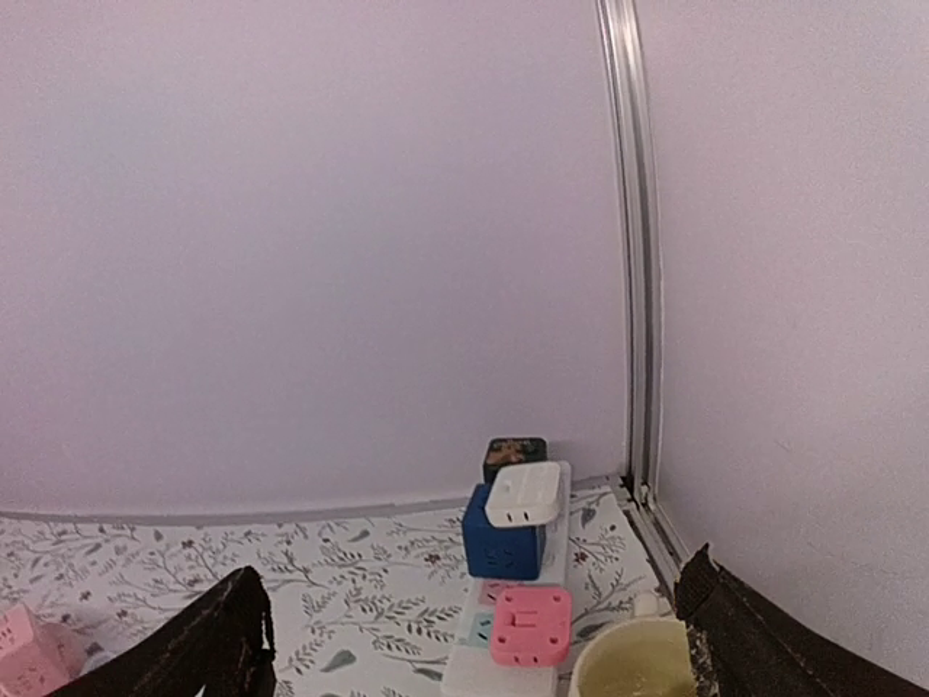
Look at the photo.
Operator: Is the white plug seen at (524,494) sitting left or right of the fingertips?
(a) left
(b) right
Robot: b
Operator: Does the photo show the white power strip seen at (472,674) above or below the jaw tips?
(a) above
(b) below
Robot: b
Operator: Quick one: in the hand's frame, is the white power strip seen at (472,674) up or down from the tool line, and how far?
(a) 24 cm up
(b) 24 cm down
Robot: b
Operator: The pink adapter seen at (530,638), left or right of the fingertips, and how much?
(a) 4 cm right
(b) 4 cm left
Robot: a
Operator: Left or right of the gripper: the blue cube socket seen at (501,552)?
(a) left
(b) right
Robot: b
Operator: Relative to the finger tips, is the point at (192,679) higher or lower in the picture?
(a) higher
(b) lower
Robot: b
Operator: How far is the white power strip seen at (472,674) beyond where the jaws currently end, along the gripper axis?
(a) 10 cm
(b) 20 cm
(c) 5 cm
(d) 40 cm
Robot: a
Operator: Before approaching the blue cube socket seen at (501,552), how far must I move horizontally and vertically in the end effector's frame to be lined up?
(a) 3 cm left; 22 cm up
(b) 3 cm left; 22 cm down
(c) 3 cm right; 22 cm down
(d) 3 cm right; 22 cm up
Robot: c
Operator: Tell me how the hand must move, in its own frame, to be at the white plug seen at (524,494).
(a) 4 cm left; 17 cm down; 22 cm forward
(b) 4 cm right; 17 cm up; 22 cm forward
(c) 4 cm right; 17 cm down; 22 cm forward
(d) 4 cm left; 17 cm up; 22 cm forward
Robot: c
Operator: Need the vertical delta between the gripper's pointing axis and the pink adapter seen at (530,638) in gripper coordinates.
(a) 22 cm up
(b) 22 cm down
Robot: b
